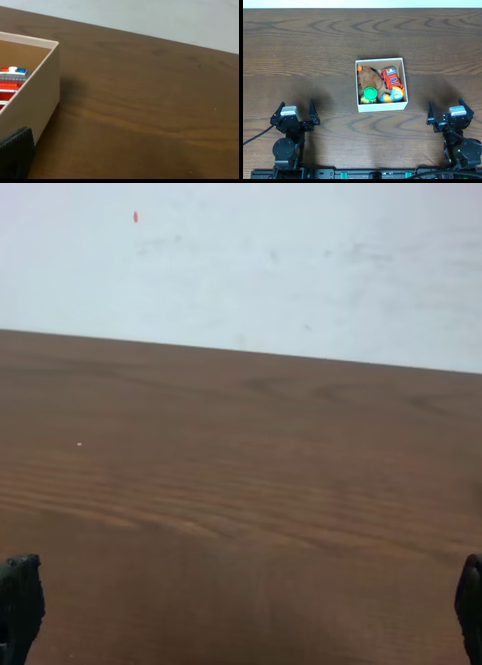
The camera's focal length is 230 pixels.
fingertips to the truck near (4, 88), forward component along the tool axis only? Use centimetres.
14.6 cm.
My fingers vs the truck near (4, 88): how far apart, left to right? Use centimetres.
Left by 15.1 cm.
